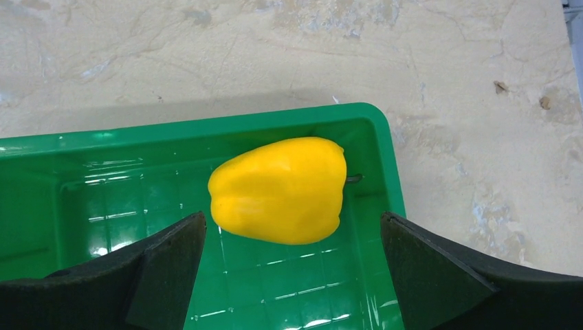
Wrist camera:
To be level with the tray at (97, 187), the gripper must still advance 56 millimeters.
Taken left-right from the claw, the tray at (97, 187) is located 143 millimeters left.
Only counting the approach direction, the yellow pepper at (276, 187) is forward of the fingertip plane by 31 millimeters.
